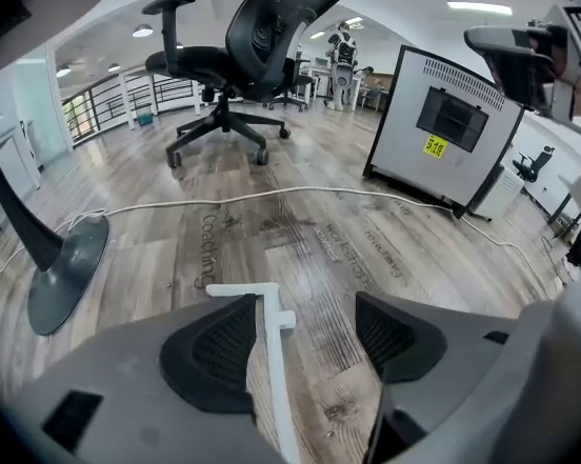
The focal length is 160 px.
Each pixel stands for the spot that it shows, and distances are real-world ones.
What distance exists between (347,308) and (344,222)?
8.73 inches

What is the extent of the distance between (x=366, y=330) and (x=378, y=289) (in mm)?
251

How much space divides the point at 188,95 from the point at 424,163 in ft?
10.893

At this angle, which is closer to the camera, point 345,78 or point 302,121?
point 302,121

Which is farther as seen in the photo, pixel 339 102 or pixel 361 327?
pixel 339 102

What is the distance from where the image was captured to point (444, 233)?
0.386 metres

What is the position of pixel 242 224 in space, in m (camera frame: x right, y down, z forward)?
(-0.118, -0.017, 0.386)

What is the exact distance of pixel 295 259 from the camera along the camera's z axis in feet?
1.078

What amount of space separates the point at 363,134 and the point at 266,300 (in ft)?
4.778

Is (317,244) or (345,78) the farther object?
(345,78)

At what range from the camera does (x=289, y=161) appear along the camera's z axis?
0.630 metres

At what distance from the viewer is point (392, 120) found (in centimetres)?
35.7

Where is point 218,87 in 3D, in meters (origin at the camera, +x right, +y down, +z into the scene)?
(-0.321, -0.595, 0.491)

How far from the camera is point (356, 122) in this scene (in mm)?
1532

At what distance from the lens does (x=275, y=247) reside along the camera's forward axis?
1.136ft

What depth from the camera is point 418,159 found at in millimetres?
382

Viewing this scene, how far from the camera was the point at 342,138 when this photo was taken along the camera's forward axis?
3.099ft

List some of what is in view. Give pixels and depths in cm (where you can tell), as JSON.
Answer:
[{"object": "handle", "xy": [272, 337], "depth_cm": 20.5}, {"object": "office chair", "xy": [265, 48]}, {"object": "white cable", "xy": [302, 188]}]
